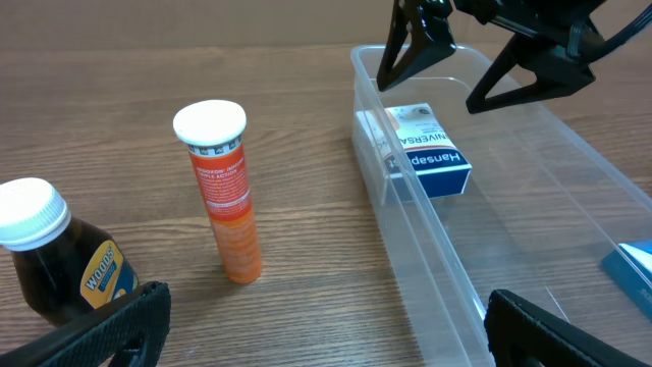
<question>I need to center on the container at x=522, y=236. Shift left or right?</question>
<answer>Right.</answer>
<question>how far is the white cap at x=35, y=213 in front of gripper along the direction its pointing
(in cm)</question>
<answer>5.3 cm.</answer>
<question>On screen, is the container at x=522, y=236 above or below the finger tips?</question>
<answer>Above.</answer>
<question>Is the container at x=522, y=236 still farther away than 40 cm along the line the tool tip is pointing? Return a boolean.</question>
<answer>False</answer>
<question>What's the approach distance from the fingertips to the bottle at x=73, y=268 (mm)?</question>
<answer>60 mm.</answer>
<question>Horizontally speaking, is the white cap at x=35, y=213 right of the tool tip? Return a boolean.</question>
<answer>False</answer>
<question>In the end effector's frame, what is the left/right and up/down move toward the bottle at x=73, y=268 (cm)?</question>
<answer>Left 12.9 cm, down 4.0 cm.</answer>
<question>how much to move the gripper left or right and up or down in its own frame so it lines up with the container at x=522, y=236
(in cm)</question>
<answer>Right 16.9 cm, down 9.3 cm.</answer>
